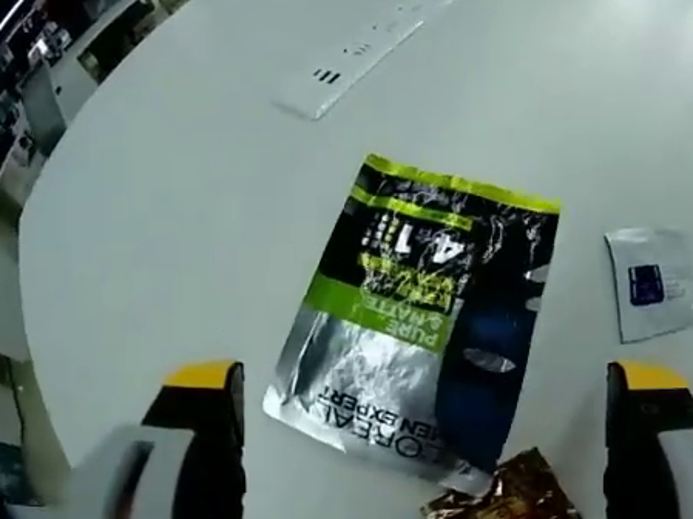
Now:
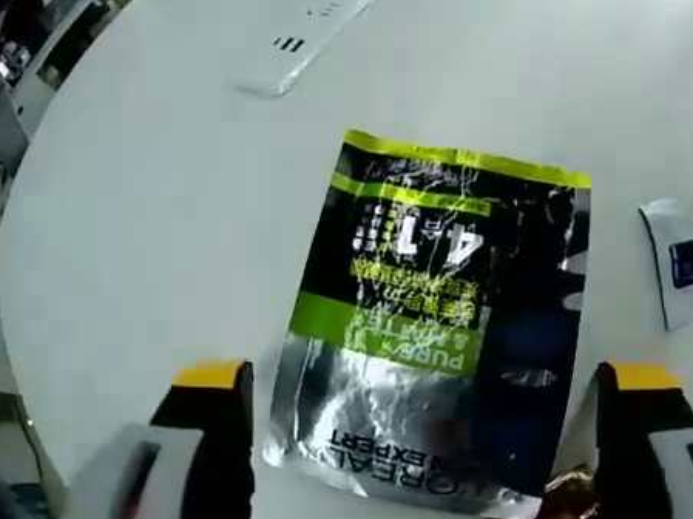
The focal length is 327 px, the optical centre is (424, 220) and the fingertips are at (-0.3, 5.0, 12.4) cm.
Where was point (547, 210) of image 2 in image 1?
[529, 229]
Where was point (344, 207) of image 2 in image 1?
[358, 214]
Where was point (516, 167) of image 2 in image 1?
[498, 194]
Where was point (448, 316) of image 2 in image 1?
[428, 303]
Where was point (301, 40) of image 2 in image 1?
[338, 74]
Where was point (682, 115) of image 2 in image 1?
[671, 153]
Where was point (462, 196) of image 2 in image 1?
[451, 213]
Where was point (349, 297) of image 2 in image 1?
[354, 281]
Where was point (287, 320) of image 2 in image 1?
[302, 296]
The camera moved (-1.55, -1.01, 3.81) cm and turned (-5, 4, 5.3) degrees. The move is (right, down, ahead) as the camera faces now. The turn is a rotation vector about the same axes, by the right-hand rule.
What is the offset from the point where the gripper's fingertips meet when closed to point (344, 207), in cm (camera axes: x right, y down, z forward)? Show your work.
Match in image 1: (358, 214)
Lens distortion: small
Corrected for the turn = (358, 214) rotated by (5, -4, -5.3) degrees = (332, 192)
Shift in y = 192 - 207 = -15 px
Pixels from centre = 192 - 220 = -28 px
Depth = (focal length * move down - pixels from centre * move ahead) / shift = (327 * (-1.01) - (-28) * 3.81) / (-15) = (-330.27 - (-106.68)) / (-15) = -223.59 / (-15) = 14.9 cm
Right of the camera = (x - centre x) * depth / focal length = (344 - 424) * 14.9 / 327 = -3.6 cm
Down from the camera = (y - centre y) * depth / focal length = (207 - 220) * 14.9 / 327 = -0.6 cm
Offset = (right, down, depth) - fingertips = (-3.6, -0.6, 14.9) - (-0.3, 5.0, 12.4) = (-3.3, -5.6, 2.5) cm
Between the fingers? no
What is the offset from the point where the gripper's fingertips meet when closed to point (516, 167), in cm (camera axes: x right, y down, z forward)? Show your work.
Match in image 1: (498, 194)
Lens distortion: small
Corrected for the turn = (498, 194) rotated by (5, -4, -5.3) degrees = (471, 160)
Shift in x = 471 - 516 = -45 px
Pixels from centre = 471 - 424 = 47 px
Depth = (focal length * move right - pixels from centre * move ahead) / shift = (327 * (-1.55) - 47 * 3.81) / (-45) = (-506.85 - 179.07) / (-45) = -685.92 / (-45) = 15.2 cm
Right of the camera = (x - centre x) * depth / focal length = (516 - 424) * 15.2 / 327 = 4.3 cm
Down from the camera = (y - centre y) * depth / focal length = (167 - 220) * 15.2 / 327 = -2.5 cm
Offset = (right, down, depth) - fingertips = (4.3, -2.5, 15.2) - (-0.3, 5.0, 12.4) = (4.6, -7.5, 2.8) cm
Between the fingers? no
